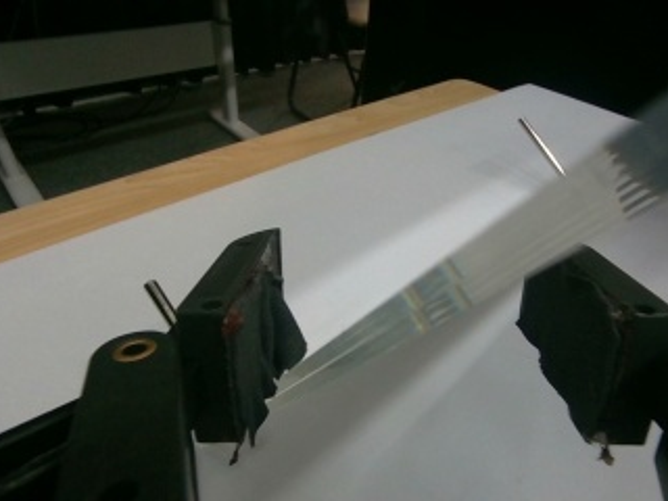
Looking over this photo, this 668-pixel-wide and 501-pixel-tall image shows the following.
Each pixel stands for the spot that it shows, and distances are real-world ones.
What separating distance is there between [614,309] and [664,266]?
29.3cm

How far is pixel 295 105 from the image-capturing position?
2.10 metres

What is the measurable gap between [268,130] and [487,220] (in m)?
1.67

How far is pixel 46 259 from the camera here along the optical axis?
0.27 meters

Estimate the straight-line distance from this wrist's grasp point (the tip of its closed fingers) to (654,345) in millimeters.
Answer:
56

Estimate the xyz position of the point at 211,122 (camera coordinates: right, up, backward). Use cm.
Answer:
(-51.1, 54.2, -194.9)

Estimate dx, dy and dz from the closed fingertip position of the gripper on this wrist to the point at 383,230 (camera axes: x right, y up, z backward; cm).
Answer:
(1.7, 2.1, -19.9)

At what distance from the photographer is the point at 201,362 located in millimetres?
74

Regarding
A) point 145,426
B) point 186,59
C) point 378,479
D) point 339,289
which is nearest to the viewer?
point 145,426

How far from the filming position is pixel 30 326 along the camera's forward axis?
234mm

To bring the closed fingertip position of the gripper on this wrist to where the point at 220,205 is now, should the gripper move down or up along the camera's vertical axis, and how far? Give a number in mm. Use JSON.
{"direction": "up", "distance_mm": 39}

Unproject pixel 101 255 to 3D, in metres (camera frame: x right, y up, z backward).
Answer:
(-0.138, -0.003, -0.279)

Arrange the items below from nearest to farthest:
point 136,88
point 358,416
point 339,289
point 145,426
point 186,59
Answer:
1. point 145,426
2. point 358,416
3. point 339,289
4. point 186,59
5. point 136,88

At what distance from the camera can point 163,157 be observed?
5.557ft

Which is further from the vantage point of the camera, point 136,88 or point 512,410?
point 136,88

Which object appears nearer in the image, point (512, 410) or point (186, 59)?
point (512, 410)

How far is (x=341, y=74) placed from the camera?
249.5 cm

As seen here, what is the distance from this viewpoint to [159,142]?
1779mm

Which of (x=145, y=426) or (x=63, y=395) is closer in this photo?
(x=145, y=426)

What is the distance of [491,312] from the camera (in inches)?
10.04

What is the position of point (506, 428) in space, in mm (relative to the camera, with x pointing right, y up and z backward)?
(77, -80, -198)

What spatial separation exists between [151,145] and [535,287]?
73.42 inches

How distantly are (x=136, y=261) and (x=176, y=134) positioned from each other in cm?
170.7

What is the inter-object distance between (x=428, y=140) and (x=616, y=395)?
384 mm

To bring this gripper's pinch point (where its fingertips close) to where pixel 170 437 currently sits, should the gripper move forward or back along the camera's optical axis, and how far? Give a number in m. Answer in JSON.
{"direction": "back", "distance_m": 0.058}

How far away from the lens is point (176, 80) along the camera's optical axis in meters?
2.12

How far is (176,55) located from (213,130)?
1.023 ft
